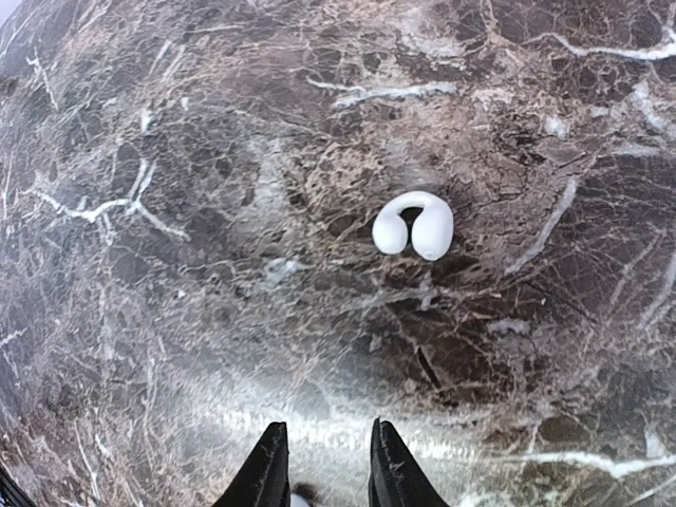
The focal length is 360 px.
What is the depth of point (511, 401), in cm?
11.0
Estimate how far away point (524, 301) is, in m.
0.110
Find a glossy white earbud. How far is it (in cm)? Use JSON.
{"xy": [433, 226], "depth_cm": 11.1}
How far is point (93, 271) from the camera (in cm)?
19.0
